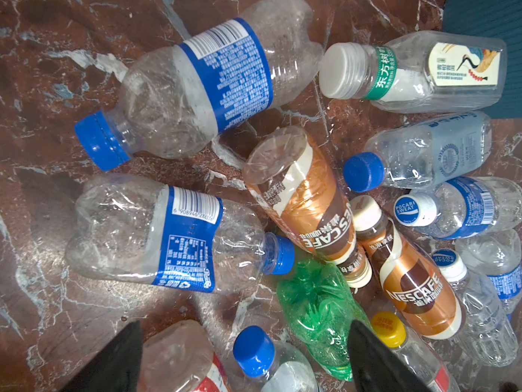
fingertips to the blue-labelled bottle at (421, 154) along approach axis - 14.7 centimetres
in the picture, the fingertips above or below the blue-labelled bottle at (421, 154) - below
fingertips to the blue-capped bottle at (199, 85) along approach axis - 8.7 centimetres
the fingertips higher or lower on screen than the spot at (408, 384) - higher
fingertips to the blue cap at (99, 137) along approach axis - 7.7 centimetres
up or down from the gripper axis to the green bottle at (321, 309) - down
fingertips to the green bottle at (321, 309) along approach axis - 7.3 centimetres
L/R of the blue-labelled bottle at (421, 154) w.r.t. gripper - right
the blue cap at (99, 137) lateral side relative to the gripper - left
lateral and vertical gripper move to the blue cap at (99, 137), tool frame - 7.8 centimetres left and 5.1 centimetres up
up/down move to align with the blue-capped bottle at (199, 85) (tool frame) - 7.5 centimetres up
